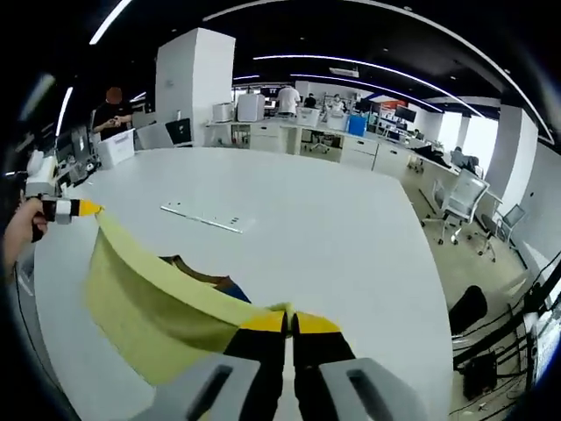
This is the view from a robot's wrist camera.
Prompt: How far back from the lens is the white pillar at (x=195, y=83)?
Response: Roughly 5.8ft.

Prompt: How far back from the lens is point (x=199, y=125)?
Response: Roughly 7.2ft.

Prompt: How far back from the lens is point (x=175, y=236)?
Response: Roughly 1.2ft.

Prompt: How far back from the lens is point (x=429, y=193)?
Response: Roughly 7.9ft.

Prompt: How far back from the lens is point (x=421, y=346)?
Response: Roughly 0.6ft.

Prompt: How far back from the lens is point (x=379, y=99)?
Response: Roughly 15.5ft.

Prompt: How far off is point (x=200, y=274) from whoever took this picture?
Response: Around 0.9ft.

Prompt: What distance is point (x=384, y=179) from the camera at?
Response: Its depth is about 2.3ft.

